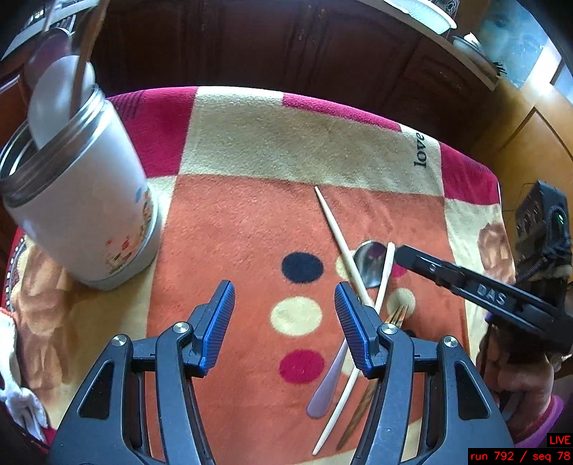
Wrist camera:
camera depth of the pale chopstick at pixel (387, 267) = 18.9 centimeters
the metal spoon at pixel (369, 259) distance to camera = 19.0 centimeters
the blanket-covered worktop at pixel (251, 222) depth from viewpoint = 19.3 centimeters
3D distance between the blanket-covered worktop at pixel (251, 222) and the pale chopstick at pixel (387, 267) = 13.3 centimeters
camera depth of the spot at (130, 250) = 12.5 centimeters
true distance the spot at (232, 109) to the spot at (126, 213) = 15.3 centimeters
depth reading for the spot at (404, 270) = 20.4 centimeters
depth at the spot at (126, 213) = 11.0 centimeters
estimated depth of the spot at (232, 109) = 20.0 centimeters
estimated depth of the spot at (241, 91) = 20.2 centimeters
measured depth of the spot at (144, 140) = 18.4 centimeters
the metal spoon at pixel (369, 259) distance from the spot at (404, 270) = 5.1 centimeters
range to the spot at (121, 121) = 17.4 centimeters
